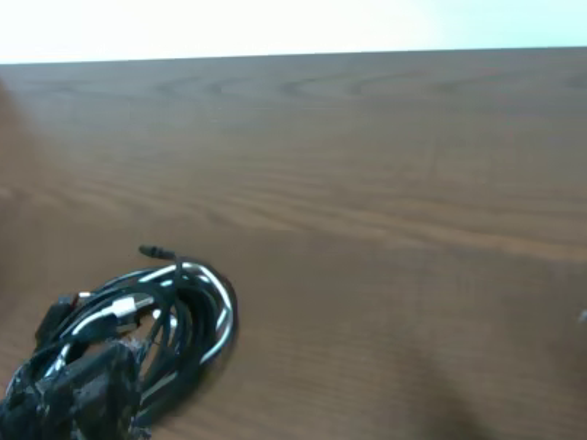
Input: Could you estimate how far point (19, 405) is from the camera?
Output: Approximately 7.6 cm.
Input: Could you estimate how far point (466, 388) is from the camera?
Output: Approximately 24.5 cm.
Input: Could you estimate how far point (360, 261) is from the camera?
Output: Approximately 33.8 cm.
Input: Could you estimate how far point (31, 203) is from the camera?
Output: Approximately 51.5 cm.
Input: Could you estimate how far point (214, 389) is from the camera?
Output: Approximately 28.8 cm.
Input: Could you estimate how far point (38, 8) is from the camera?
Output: Approximately 85.1 cm.
